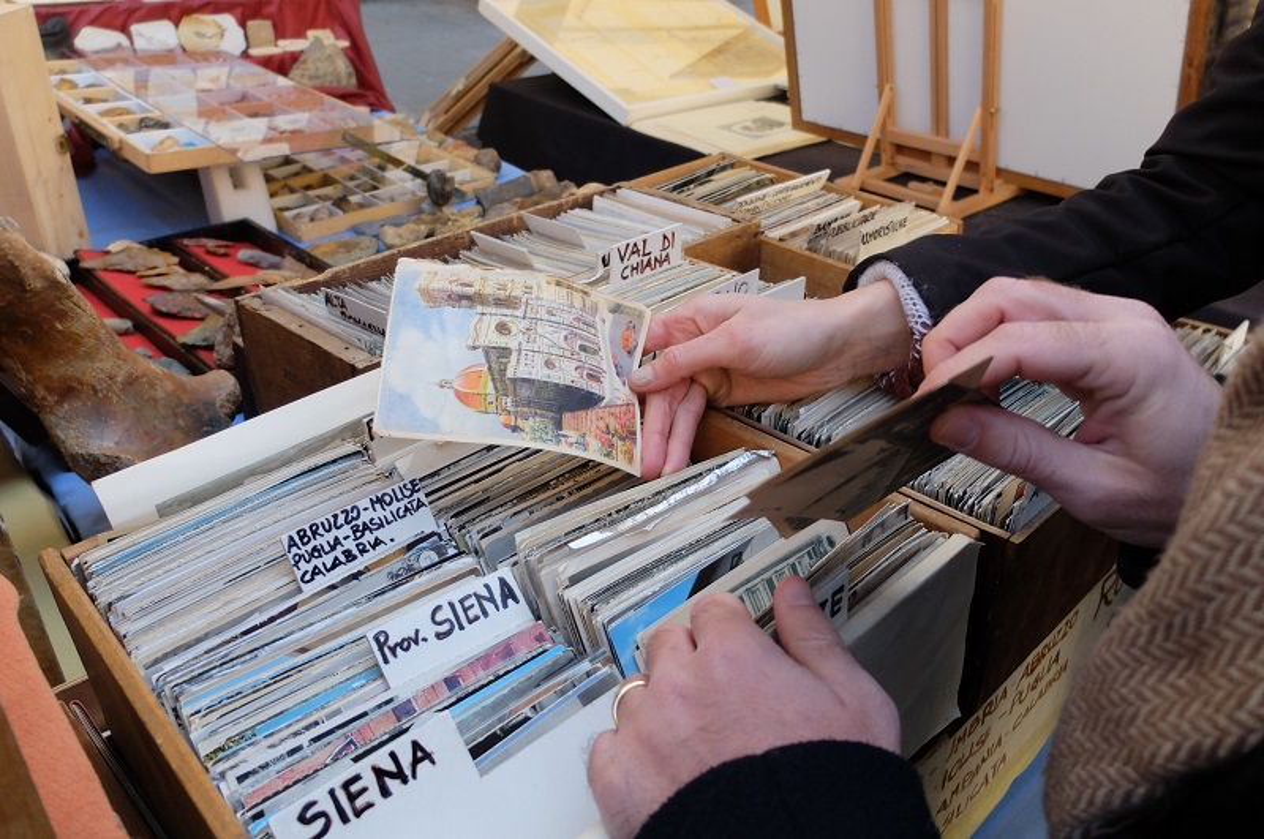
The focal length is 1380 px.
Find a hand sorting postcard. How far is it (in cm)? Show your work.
Location: (511, 361)
Edge pixels: (387, 335), (634, 395)
Span in pixels = √((634 - 387)² + (395 - 335)²) = 254 px
Actual span ≈ 14.0 cm
Depth = focal length · actual span / span in pixels = 1380 · 14.0 / 254 = 76.1 cm
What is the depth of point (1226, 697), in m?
0.454
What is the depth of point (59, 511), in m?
1.003
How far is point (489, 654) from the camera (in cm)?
66.5
